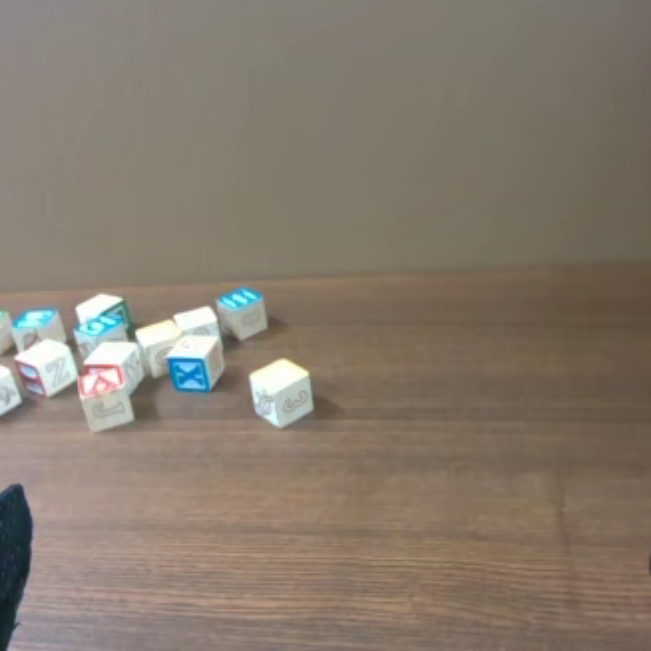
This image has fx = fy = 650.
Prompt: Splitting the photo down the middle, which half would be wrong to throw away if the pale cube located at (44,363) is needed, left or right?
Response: Left.

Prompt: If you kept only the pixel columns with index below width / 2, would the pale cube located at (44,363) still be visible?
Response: Yes.

